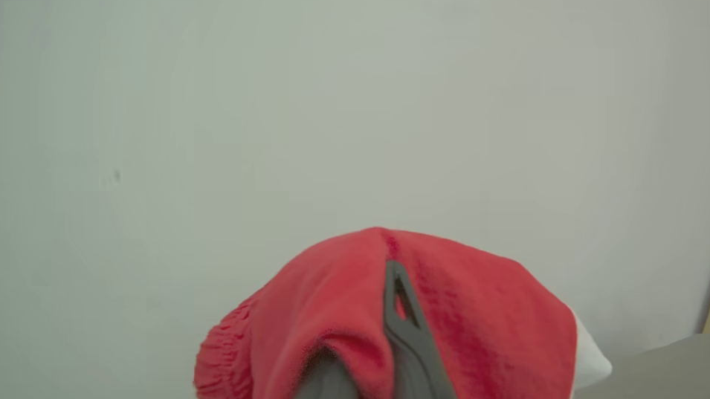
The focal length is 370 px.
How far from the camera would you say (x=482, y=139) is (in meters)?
0.553

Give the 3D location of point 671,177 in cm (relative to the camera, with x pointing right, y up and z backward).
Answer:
(63.5, 4.8, -68.5)

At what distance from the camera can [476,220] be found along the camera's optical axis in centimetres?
57.1

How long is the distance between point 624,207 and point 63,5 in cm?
87.1

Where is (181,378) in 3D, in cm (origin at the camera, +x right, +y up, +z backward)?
(-23.6, -24.0, -47.7)

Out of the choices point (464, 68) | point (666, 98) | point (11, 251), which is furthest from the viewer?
point (666, 98)

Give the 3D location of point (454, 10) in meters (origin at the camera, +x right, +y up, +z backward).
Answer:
(0.133, 0.252, -0.513)

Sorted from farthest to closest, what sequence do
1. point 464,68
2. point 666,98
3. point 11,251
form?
point 666,98 → point 464,68 → point 11,251

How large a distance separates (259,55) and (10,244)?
1.130ft

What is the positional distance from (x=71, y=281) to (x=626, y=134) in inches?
34.15

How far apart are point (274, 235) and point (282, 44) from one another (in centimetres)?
23.2

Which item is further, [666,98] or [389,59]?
[666,98]

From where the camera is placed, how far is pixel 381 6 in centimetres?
48.6

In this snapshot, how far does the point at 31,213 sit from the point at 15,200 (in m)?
0.019

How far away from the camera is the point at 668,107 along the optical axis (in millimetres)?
651

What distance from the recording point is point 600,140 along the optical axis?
0.617 m

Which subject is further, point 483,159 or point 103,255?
point 483,159

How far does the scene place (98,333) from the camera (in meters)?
0.443

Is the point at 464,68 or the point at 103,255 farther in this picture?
the point at 464,68

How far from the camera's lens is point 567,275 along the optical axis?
2.114 ft

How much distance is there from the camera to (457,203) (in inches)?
21.96

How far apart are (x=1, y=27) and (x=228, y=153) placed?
0.239 meters

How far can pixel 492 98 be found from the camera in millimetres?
548
